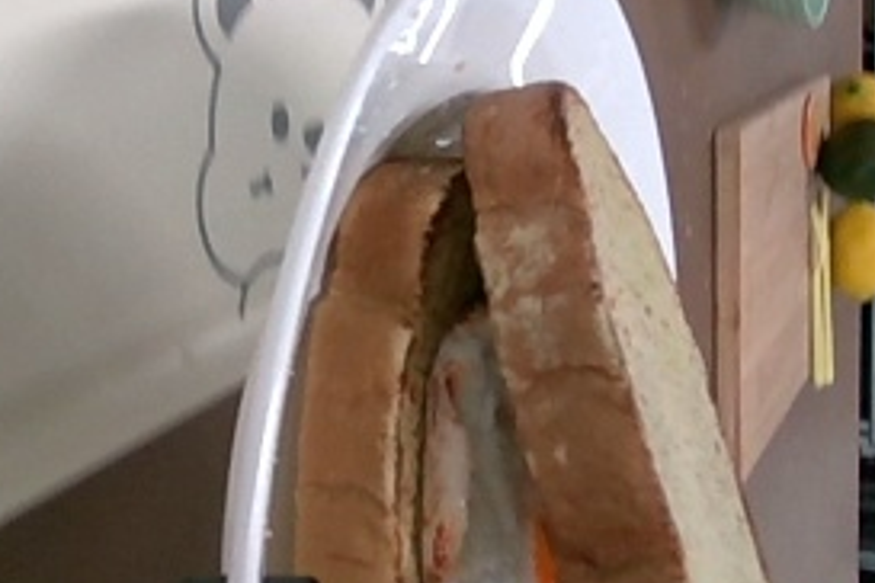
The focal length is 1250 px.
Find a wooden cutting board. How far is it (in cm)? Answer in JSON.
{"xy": [764, 168], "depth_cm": 83.6}
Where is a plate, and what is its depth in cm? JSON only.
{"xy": [508, 8], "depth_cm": 22.7}
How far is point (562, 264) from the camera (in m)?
0.190
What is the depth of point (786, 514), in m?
1.010
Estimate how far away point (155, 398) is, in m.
0.300
